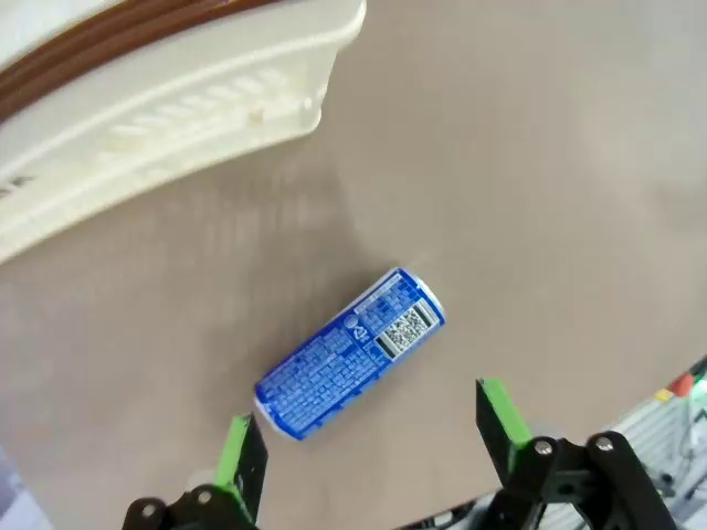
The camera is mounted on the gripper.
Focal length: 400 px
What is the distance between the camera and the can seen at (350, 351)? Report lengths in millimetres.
~243mm.
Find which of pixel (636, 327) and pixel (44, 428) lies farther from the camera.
Pixel (636, 327).
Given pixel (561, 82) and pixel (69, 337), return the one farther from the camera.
Pixel (561, 82).
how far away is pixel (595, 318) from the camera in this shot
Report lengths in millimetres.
~342mm.
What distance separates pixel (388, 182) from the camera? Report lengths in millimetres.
~279mm.
